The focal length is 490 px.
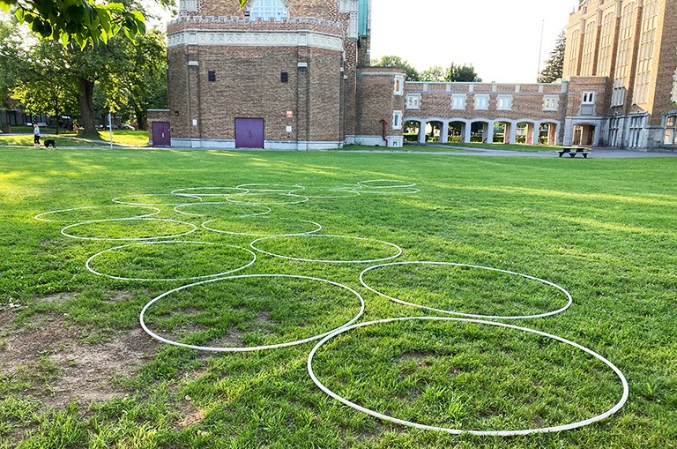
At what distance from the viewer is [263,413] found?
9.52 ft

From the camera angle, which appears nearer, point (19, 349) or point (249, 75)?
point (19, 349)

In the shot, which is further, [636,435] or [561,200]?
[561,200]

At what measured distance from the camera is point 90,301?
4645mm

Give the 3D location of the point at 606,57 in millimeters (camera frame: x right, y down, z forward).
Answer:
(31932, -19820, 58719)

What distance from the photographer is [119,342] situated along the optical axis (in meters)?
3.85

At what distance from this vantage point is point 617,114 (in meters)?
55.8

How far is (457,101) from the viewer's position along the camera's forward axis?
5881cm

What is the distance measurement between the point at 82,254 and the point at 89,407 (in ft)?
12.4

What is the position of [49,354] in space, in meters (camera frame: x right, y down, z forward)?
(-2.13, 0.96, 3.64)

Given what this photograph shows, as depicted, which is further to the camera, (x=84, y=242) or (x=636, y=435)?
(x=84, y=242)

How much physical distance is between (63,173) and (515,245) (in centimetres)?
1472

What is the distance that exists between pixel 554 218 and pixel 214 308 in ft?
24.2

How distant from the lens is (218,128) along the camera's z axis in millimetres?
37531

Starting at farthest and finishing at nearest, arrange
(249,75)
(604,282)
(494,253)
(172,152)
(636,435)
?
(249,75) → (172,152) → (494,253) → (604,282) → (636,435)

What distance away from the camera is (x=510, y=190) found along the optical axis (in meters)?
13.9

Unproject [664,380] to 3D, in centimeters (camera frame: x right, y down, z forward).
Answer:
(223, 107, 338)

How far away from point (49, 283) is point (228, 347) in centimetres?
250

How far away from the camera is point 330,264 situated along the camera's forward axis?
20.1 feet

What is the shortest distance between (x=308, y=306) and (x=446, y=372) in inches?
64.1

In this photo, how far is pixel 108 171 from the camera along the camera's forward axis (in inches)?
672

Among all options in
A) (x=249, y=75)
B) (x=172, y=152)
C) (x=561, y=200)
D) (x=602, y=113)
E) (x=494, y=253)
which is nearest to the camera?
(x=494, y=253)

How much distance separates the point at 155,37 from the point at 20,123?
158ft
